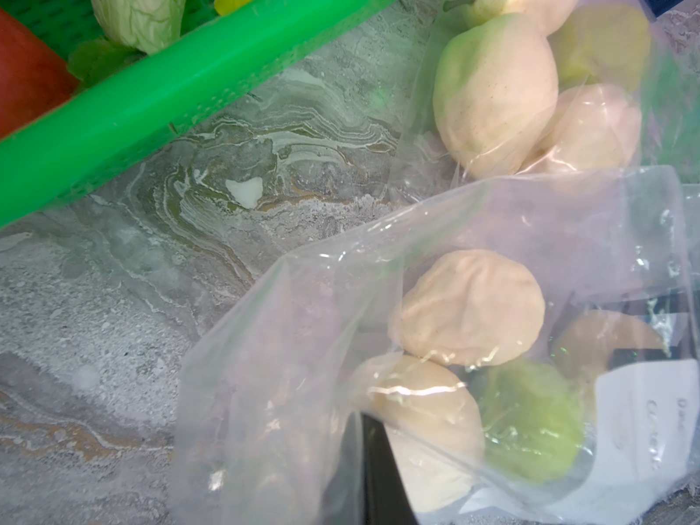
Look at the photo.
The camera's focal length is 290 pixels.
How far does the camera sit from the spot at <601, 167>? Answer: 6.9 inches.
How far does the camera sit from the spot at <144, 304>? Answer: 6.7 inches.
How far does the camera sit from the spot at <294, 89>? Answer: 7.5 inches.
